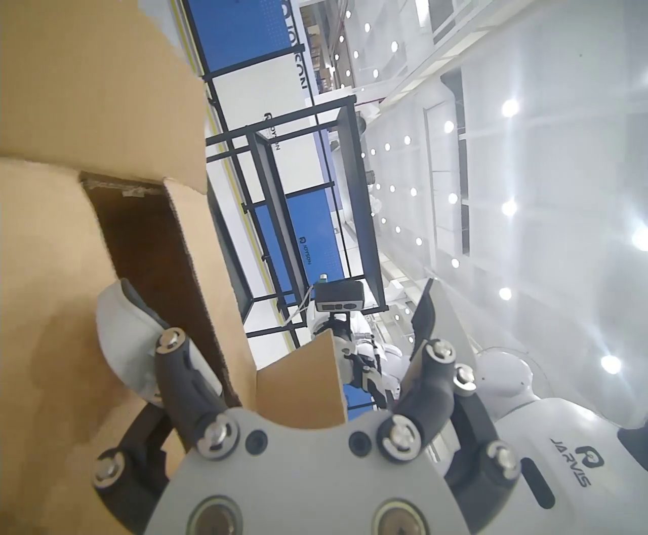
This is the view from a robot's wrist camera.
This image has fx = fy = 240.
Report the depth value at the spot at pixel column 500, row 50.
315cm
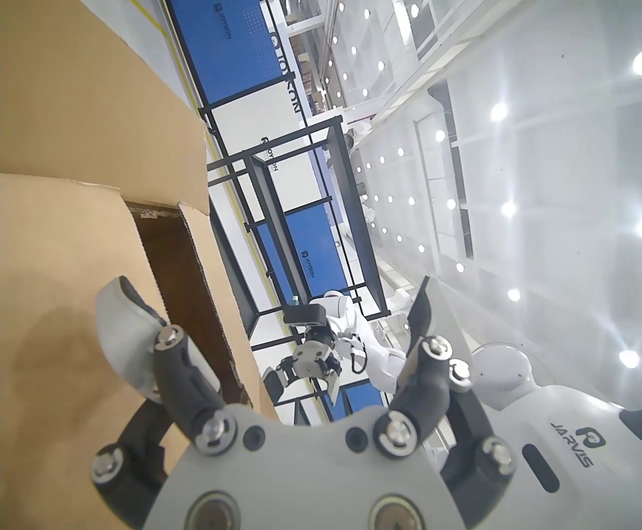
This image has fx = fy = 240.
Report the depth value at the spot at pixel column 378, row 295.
103cm
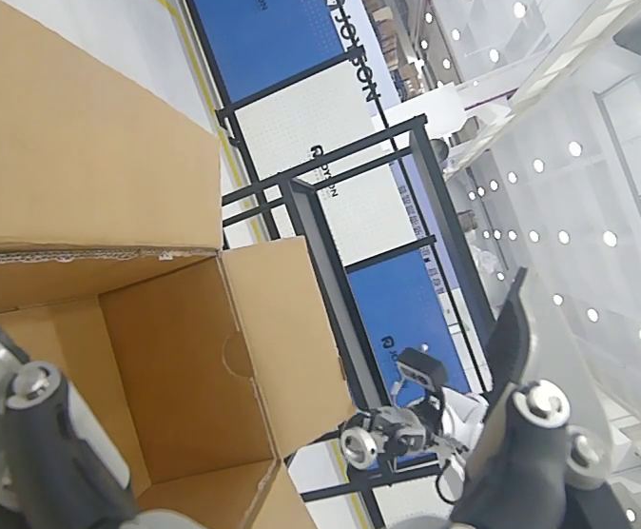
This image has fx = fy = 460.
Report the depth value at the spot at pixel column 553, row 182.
579cm
